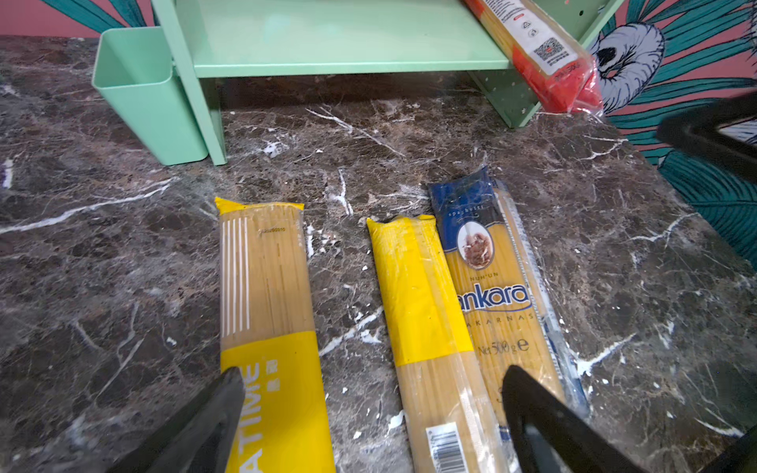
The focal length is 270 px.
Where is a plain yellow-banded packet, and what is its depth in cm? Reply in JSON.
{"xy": [282, 440], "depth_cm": 19.4}
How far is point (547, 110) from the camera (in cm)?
32.8
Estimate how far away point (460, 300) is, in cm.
28.1
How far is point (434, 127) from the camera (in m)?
0.456
